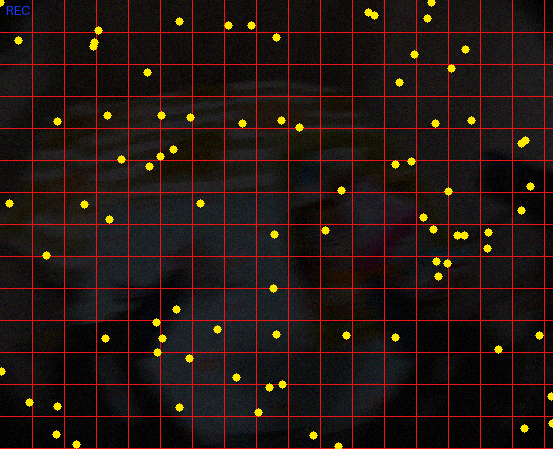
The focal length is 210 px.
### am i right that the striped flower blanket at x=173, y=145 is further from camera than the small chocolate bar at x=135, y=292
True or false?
true

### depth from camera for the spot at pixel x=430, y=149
approximately 74.0 cm

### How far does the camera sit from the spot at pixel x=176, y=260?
approximately 29.5 cm

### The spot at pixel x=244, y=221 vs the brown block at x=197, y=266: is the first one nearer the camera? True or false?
false

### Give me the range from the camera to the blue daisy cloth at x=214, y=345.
approximately 25.5 cm

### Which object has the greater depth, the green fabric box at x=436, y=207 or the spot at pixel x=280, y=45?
the spot at pixel x=280, y=45

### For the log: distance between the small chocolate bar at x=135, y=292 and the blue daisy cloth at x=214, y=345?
approximately 15.1 cm

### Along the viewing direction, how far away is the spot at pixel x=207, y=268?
approximately 29.1 cm

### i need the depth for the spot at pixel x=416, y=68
approximately 68.1 cm

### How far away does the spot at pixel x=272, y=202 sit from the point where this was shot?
approximately 41.0 cm

